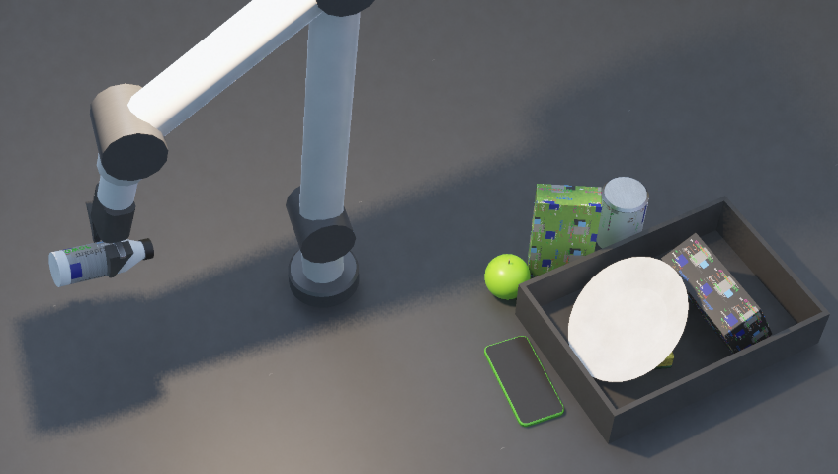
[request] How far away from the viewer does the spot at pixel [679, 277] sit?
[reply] 2.03 m
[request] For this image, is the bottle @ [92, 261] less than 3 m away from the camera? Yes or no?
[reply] yes
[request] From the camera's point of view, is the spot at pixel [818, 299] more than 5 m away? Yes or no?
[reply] no
